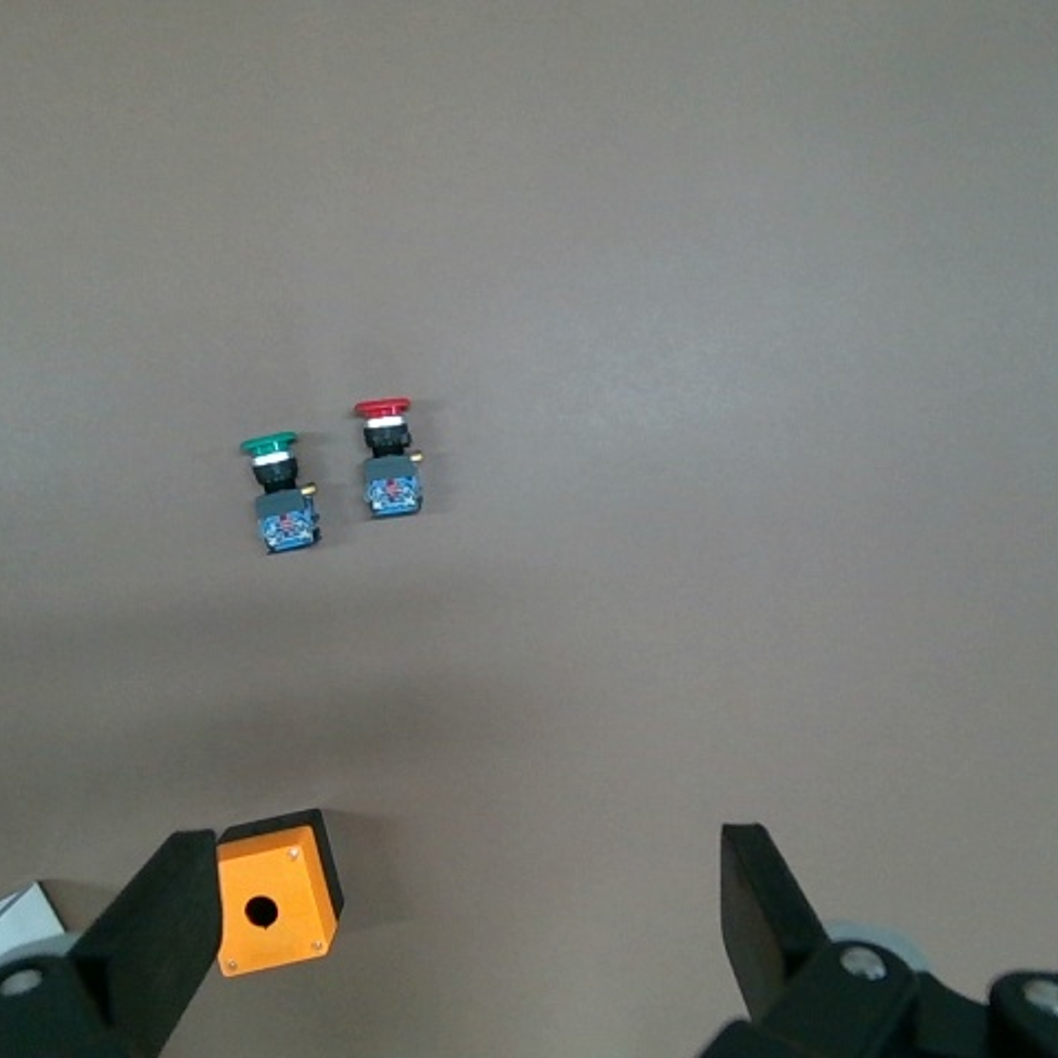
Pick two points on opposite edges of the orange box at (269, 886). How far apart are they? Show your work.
True span ≈ 9.0 cm
Opposite edges: (260, 830), (283, 967)
Apparent span = √((283 − 260)² + (967 − 830)²) = 139 px
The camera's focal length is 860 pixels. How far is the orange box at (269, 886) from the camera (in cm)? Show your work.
Depth = focal length × true span ÷ apparent span = 860 × 9.0 ÷ 139 = 55.7 cm
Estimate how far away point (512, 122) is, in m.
0.580
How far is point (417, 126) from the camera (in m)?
0.579
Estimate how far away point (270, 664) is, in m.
0.611
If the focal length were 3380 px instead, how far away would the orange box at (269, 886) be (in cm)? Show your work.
Depth = focal length × true span ÷ apparent span = 3380 × 9.0 ÷ 139 = 218.8 cm
